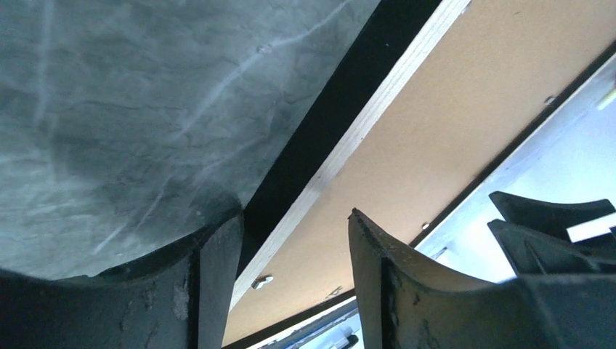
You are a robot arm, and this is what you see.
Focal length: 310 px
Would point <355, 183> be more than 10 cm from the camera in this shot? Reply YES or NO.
YES
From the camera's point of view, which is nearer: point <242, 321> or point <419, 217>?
That would be point <242, 321>.
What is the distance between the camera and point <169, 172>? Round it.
Approximately 11 cm.
